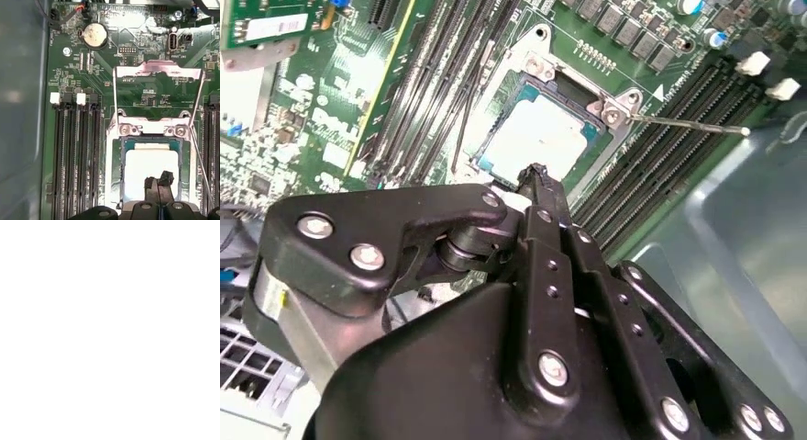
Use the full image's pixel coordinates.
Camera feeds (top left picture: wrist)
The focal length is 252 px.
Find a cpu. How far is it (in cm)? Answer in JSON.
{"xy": [149, 167], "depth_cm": 20.4}
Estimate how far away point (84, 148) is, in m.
0.21
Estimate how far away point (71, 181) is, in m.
0.21
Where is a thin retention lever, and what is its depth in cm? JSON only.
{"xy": [196, 104], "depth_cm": 21.4}
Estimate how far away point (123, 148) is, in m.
0.21
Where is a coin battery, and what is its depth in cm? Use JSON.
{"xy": [94, 35], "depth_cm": 21.2}
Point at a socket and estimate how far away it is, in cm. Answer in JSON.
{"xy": [149, 130], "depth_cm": 20.8}
